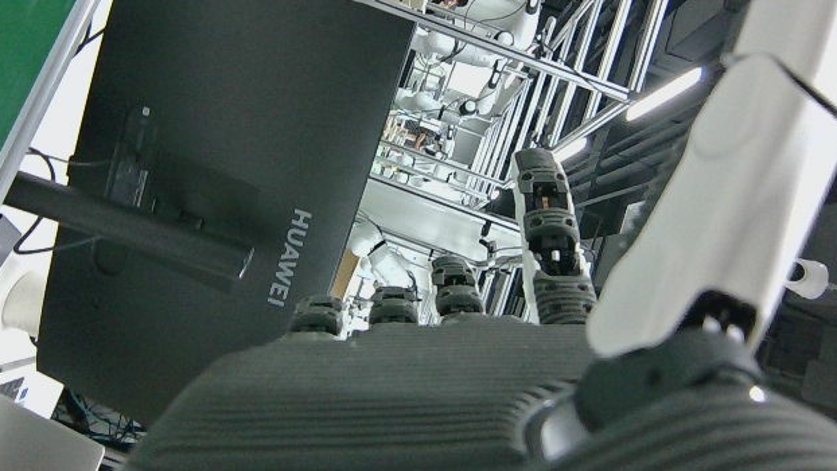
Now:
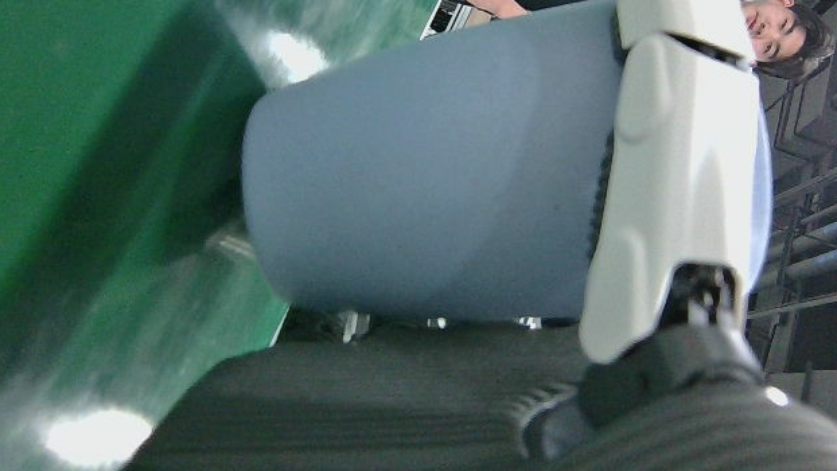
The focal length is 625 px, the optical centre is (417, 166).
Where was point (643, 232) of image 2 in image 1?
moved
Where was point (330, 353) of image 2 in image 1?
on the gripper
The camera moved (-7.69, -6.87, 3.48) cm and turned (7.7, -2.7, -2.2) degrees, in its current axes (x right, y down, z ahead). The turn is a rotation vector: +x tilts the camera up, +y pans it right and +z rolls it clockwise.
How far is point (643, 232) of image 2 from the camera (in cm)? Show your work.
Same point in image 1: it moved, so can't triangulate
Estimated depth ≈ 9.6 cm
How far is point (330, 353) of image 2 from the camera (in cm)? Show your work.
Same point in image 1: it moves with the camera, so can't triangulate
Estimated depth ≈ 11.8 cm
